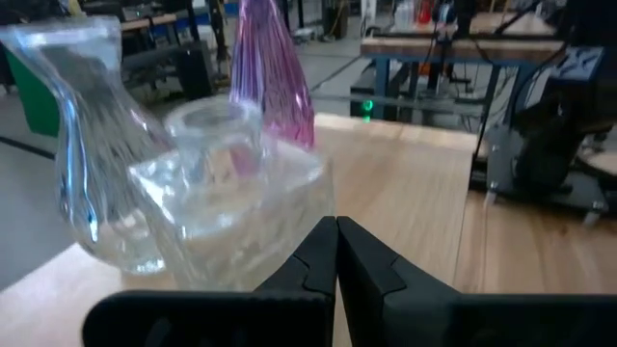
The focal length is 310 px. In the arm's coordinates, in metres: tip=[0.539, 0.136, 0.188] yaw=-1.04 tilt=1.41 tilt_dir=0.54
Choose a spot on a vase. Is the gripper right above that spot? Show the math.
Vase: pixel (112, 136)
Going straight down, the gripper lands at: (340, 315)
Offset right in the picture ~ -0.091 m
Offset up in the picture ~ 0.033 m
Picture right, in the arm's axes = (cos(yaw), sin(yaw)) = (cos(-1.04), sin(-1.04)) = (0.506, -0.862)
Picture up, in the arm's axes = (-sin(yaw), cos(yaw)) = (0.862, 0.506)
Move = offset right * picture right + offset up * picture up = -0.091 * (0.506, -0.862) + 0.033 * (0.862, 0.506) = (-0.018, 0.095) m
Target = tip + move = (0.539, 0.136) + (-0.018, 0.095) = (0.521, 0.231) m
Distance to move = sqrt((-0.018)**2 + 0.095**2) = 0.097 m
Lined up (within 0.02 m)? 0.097 >= 0.02, so no
